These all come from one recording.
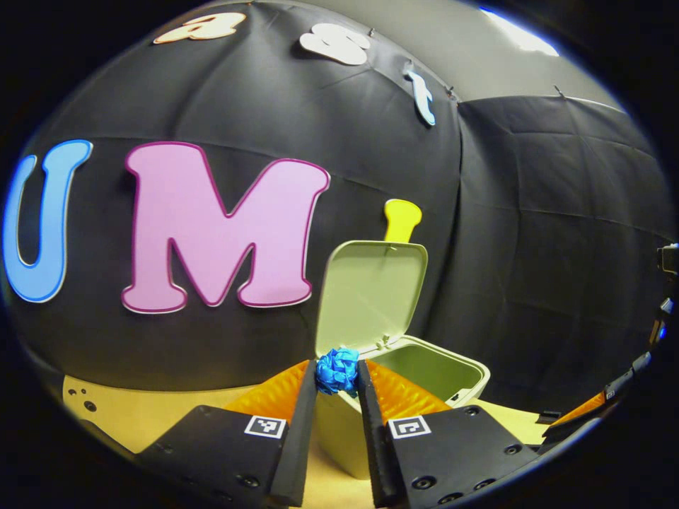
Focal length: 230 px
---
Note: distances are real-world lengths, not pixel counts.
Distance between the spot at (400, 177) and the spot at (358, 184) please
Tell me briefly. Estimated: 15.3 cm.
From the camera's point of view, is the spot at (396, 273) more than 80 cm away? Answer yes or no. no
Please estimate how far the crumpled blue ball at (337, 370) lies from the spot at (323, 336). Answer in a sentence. That's roughly 17.4 cm.
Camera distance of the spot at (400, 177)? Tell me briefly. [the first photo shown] Looks like 53.9 cm.
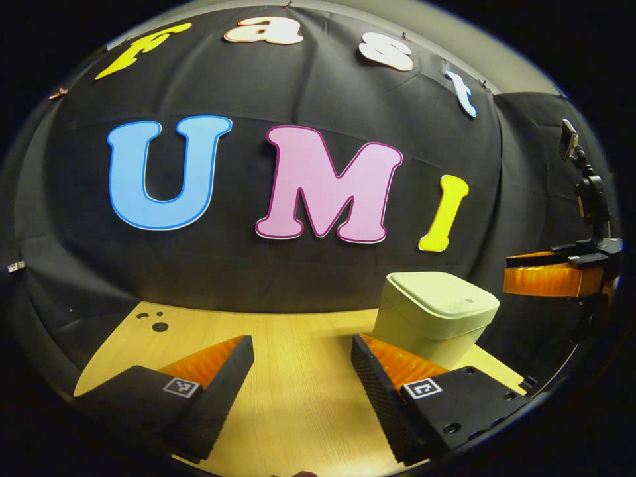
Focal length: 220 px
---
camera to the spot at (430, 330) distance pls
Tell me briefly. Depth: 26.1 cm.
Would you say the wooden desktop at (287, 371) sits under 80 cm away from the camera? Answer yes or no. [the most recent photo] yes
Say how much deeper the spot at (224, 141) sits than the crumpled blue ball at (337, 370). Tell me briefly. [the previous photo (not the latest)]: About 16.6 cm.
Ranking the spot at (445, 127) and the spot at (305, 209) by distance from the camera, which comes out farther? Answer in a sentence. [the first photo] The spot at (445, 127) is farther.
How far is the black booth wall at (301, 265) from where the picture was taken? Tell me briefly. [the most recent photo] 56.1 cm from the camera.
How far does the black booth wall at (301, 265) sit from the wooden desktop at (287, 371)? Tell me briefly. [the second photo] Around 31.4 cm.
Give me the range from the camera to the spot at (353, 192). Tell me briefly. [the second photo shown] Roughly 51.2 cm.
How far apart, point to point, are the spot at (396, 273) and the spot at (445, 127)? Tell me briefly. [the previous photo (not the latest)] 77.6 cm or so.
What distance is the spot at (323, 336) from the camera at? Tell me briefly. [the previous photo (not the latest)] Somewhere near 28.6 cm.
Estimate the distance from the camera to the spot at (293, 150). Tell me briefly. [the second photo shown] Roughly 44.1 cm from the viewpoint.
